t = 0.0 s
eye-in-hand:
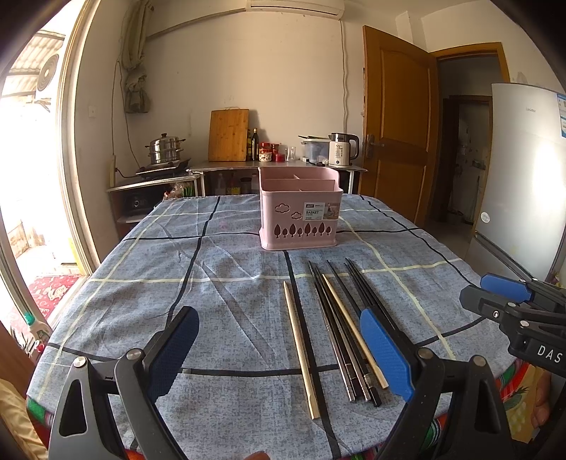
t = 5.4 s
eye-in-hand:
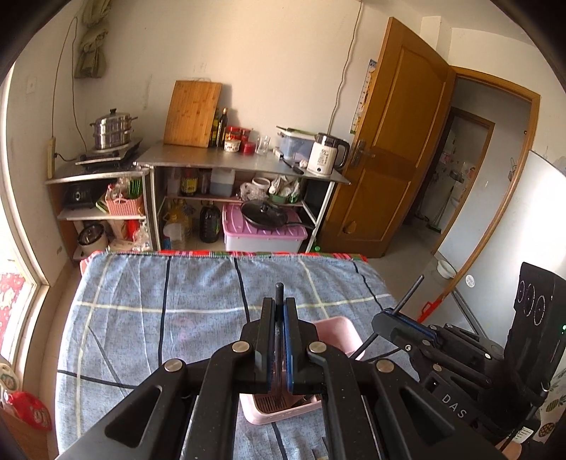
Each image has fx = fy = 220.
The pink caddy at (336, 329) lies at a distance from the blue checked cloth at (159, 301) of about 1.1 ft.
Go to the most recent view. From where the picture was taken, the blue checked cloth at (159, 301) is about 1.2 ft away.
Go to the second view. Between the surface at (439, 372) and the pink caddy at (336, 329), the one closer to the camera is the surface at (439, 372).
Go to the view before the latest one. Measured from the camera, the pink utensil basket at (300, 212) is 1.2 ft away.
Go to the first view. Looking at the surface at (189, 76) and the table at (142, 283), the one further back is the surface at (189, 76).
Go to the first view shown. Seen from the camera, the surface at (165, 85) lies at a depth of 4.1 ft.
